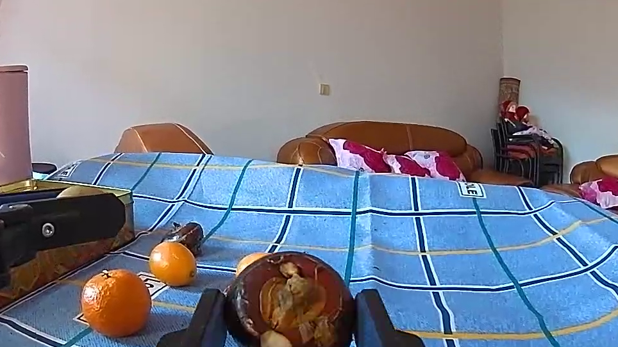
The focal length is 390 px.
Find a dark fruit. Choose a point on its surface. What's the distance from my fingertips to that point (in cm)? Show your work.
Where the fingertips would meet: at (290, 306), depth ≈ 12.9 cm
Dark fruit: at (291, 307), depth ≈ 10.7 cm
Ahead = object depth - fingertip depth = 10.7 - 12.9 = -2.2 cm
Right of the fingertips ≈ 0.0 cm
Down from the fingertips ≈ -0.6 cm
Straight-line distance = sqrt(ahead^2 + right^2 + down^2) = sqrt((-2.2)^2 + 0.0^2 + (-0.6)^2) = 2.3 cm
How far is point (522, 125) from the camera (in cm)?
349.9
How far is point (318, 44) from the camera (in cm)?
297.8
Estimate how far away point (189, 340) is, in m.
0.091
